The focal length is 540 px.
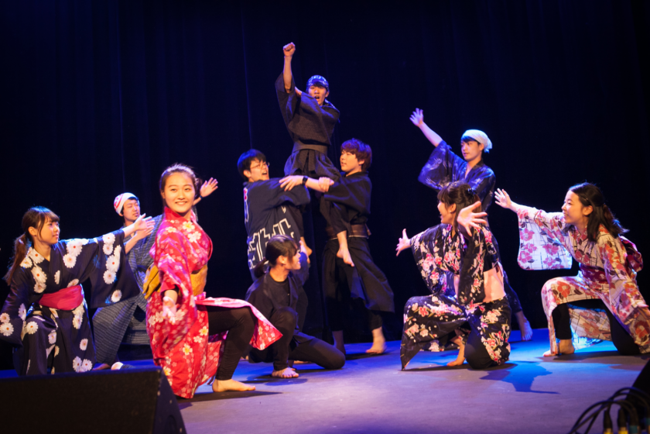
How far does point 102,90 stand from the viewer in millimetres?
4535

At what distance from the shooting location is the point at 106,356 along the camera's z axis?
12.0 feet

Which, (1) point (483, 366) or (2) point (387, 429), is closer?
(2) point (387, 429)

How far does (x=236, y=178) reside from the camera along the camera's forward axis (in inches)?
179

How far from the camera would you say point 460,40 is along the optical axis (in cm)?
470

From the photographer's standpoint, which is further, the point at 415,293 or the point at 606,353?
the point at 415,293

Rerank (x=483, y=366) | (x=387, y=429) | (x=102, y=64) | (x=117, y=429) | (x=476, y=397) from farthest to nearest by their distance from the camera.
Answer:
1. (x=102, y=64)
2. (x=483, y=366)
3. (x=476, y=397)
4. (x=387, y=429)
5. (x=117, y=429)

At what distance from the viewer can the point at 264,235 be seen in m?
3.67

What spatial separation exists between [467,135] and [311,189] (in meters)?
1.20

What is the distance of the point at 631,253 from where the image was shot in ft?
9.84

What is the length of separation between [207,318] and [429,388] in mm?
1043

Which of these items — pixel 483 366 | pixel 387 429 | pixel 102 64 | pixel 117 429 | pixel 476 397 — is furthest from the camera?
pixel 102 64

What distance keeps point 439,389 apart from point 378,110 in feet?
9.45

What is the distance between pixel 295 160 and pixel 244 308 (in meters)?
1.56

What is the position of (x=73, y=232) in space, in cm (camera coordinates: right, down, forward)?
(-206, 13, 440)

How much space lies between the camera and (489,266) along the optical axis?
117 inches

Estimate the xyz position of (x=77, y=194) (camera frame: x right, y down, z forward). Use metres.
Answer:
(-2.04, -0.19, 4.44)

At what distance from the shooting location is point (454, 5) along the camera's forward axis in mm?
4715

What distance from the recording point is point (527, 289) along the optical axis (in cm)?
454

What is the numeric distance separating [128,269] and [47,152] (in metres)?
1.47

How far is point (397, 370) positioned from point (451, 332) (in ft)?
1.23

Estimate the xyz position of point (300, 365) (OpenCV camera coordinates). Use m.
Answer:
(-0.16, 0.94, 3.42)

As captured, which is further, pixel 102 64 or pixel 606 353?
pixel 102 64
